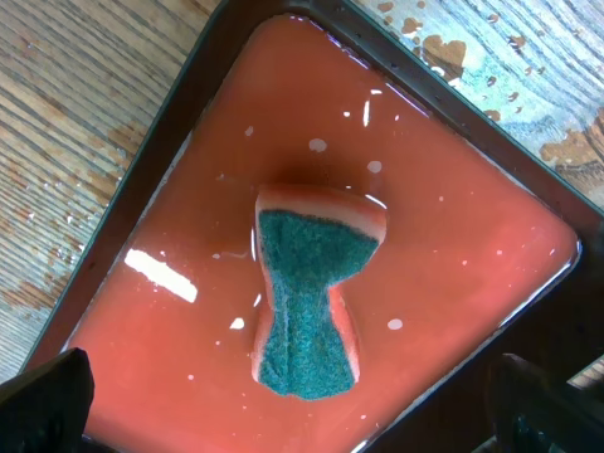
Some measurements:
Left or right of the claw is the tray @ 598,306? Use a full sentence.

The tray @ 598,306 lies to the gripper's right.

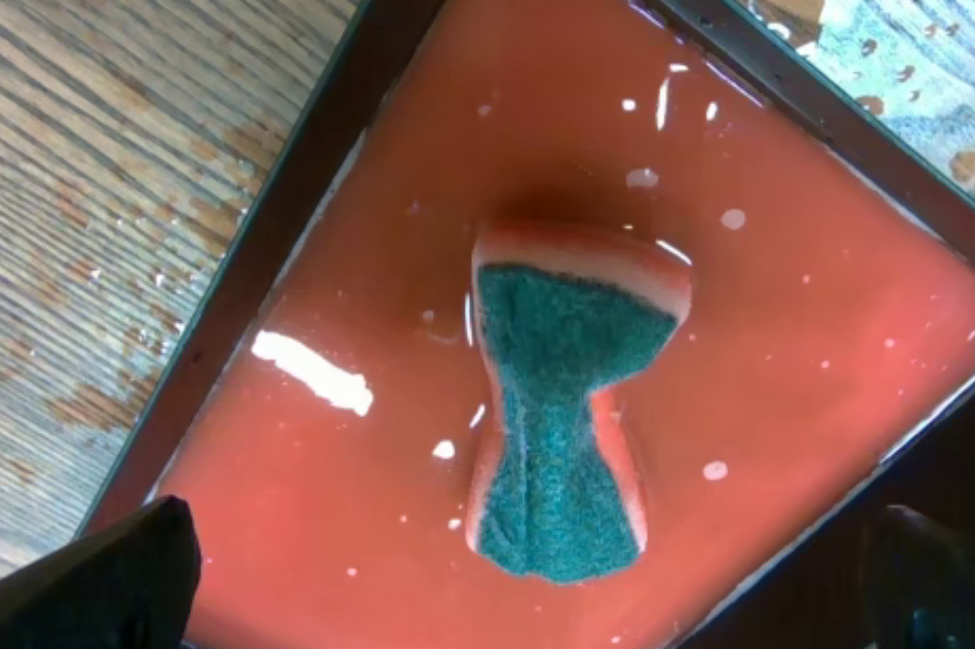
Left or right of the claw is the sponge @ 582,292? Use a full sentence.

The sponge @ 582,292 lies to the gripper's right.

